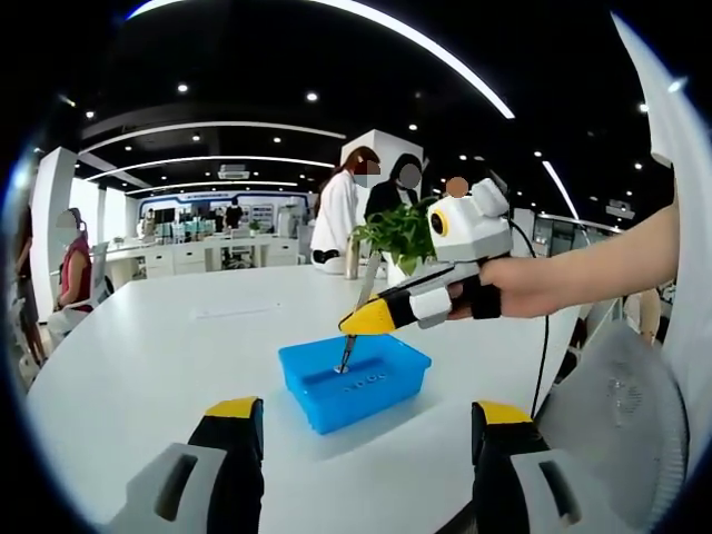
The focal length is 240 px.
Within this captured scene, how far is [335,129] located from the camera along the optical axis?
115.65 inches

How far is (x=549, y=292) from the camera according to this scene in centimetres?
17.6

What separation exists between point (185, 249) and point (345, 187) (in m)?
1.938

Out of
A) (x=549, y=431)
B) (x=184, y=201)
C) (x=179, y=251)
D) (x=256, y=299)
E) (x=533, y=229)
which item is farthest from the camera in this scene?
(x=533, y=229)

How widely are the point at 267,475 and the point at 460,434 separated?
21.5cm

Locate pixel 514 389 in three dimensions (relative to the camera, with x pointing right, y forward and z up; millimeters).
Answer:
(228, 299, -161)

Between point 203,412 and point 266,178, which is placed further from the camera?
point 266,178

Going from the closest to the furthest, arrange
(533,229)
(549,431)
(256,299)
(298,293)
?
(549,431)
(256,299)
(298,293)
(533,229)

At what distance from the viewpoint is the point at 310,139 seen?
3376mm

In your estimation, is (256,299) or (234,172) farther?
(234,172)

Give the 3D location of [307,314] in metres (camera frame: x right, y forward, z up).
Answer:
(-0.156, 0.560, -0.063)

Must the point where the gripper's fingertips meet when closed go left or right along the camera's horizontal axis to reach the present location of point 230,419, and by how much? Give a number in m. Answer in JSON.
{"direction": "left", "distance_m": 0.061}

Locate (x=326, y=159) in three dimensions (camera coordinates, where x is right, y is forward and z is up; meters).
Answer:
(-0.918, 4.244, 2.654)

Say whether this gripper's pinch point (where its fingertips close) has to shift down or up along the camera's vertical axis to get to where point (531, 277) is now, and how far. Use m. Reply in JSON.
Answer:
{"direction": "up", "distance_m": 0.069}

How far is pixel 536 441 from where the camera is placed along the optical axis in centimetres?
5.8

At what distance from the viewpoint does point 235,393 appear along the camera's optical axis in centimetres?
25.8

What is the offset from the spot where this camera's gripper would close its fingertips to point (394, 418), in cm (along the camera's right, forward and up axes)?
(2.5, 13.9, -10.0)

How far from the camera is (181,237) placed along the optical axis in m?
3.614

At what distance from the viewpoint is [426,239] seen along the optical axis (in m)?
0.748

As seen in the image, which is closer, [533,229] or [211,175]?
[211,175]

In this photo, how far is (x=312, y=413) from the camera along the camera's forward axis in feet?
0.701

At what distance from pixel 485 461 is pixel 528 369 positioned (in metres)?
0.391

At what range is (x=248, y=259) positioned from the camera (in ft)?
13.473

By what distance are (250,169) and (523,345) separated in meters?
5.539

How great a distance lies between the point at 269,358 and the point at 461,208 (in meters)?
0.354

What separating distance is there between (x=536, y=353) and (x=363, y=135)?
11.401ft

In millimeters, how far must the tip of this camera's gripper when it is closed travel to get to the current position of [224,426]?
78
